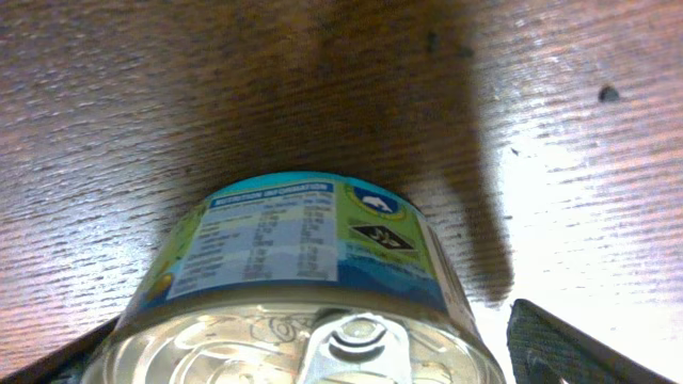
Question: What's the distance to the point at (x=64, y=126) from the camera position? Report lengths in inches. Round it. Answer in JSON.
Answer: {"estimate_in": 3}

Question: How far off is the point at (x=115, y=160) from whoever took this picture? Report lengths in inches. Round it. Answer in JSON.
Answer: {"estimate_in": 3}

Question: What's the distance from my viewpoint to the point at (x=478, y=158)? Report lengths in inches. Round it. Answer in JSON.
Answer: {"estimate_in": 3}

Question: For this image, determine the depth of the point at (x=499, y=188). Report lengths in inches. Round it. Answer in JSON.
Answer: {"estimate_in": 3}

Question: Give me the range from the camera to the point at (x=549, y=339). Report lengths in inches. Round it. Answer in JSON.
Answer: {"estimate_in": 3}

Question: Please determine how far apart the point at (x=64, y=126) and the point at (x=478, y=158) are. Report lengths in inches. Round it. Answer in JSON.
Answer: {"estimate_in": 3}

